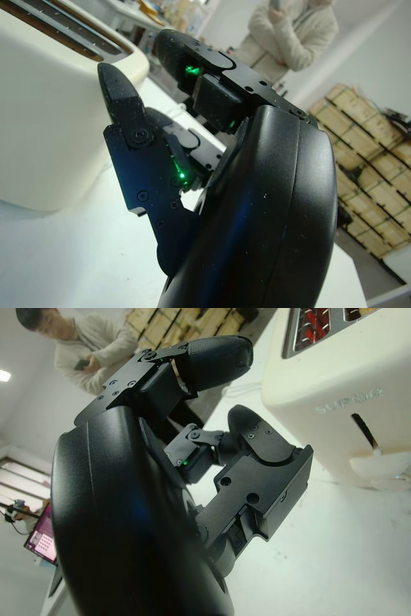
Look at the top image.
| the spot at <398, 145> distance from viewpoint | 2.15m |
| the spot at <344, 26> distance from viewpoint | 2.34m |
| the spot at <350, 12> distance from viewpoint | 2.29m |
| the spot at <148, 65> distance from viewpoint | 0.19m |
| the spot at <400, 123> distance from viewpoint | 2.07m |
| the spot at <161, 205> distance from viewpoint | 0.07m |
